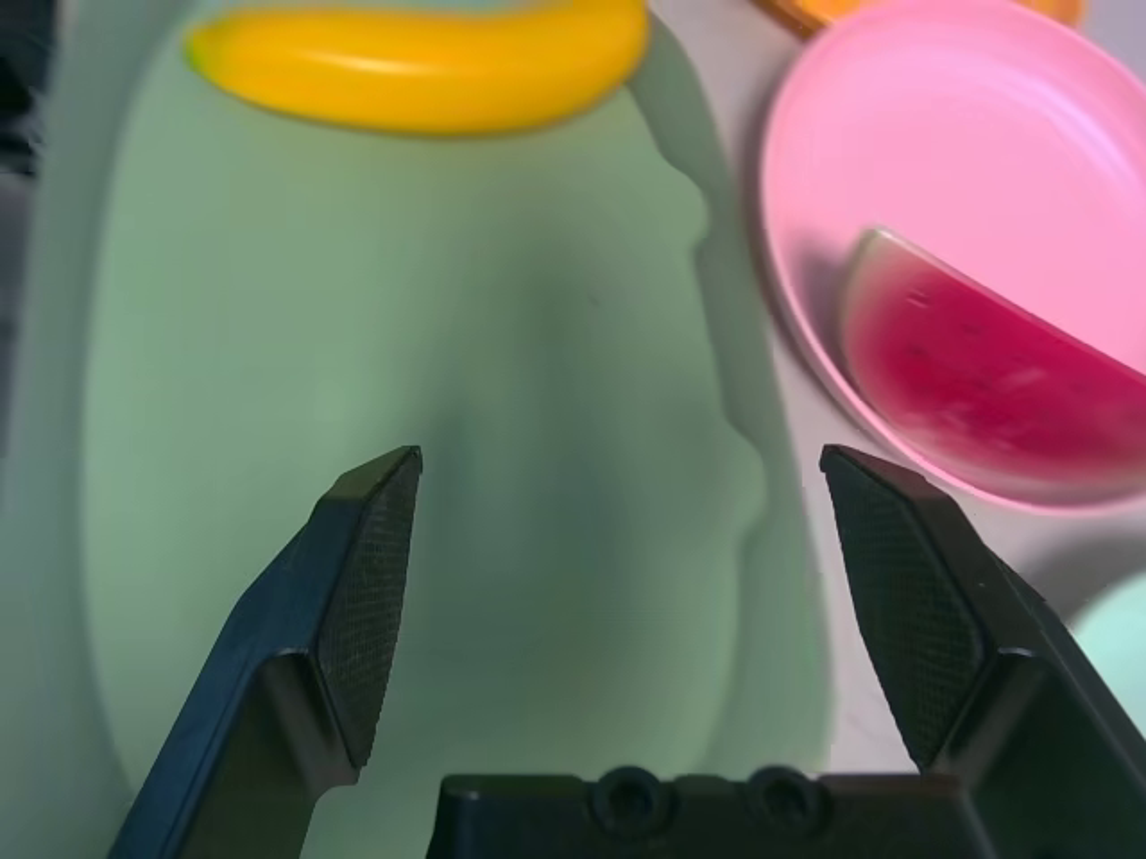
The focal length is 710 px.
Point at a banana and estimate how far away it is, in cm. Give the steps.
Pixel: (384, 70)
Endpoints: (203, 76), (638, 63)
Apparent span = √((638 - 203)² + (76 - 63)²) = 435 px
True span ≈ 14.8 cm
Depth = focal length · true span / apparent span = 710 · 14.8 / 435 = 24.2 cm
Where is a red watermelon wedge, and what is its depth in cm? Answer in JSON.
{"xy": [992, 392], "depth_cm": 21.8}
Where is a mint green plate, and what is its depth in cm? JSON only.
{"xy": [276, 299], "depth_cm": 21.8}
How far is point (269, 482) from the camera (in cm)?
20.1
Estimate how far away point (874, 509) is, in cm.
10.8
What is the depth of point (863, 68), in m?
0.27
